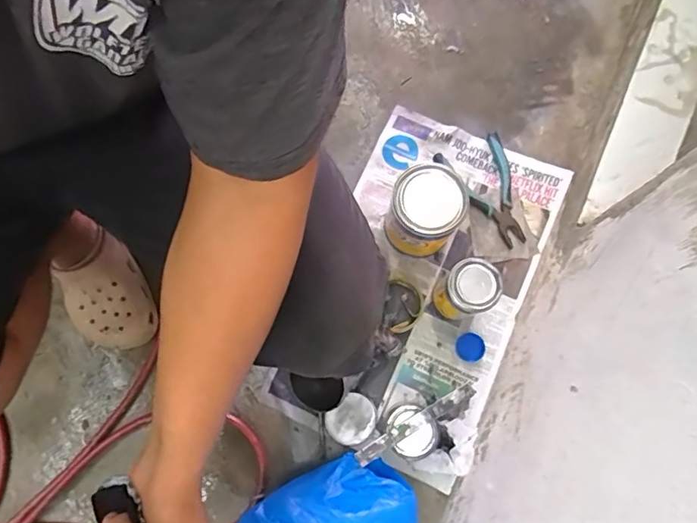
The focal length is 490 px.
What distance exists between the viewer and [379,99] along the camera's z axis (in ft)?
2.87

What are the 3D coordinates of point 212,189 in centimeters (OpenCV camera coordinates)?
(-9.4, -4.9, 34.4)

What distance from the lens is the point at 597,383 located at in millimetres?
430

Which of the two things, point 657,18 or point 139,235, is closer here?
point 139,235

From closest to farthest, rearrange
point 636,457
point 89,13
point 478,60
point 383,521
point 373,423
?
point 89,13
point 636,457
point 383,521
point 373,423
point 478,60

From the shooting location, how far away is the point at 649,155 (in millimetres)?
691

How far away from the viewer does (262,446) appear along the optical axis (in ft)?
2.39

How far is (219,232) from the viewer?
13.85 inches

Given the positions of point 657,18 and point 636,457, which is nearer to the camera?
point 636,457

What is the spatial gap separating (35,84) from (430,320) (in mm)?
600

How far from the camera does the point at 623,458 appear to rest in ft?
1.14

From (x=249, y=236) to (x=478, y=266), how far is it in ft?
1.29

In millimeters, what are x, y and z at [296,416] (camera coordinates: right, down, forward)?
(-77, 233, 735)

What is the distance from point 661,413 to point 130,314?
667mm

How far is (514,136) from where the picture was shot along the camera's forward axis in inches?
33.58

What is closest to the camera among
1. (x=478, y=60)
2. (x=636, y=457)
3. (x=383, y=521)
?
(x=636, y=457)

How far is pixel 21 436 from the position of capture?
0.73 metres

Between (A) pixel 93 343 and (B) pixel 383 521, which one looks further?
(A) pixel 93 343

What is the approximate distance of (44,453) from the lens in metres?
0.72

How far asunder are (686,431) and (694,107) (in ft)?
2.04

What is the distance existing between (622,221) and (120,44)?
1.653 feet

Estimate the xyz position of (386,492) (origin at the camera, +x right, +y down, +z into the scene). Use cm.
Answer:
(4.9, 30.0, 63.0)

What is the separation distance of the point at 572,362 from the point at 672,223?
0.545ft
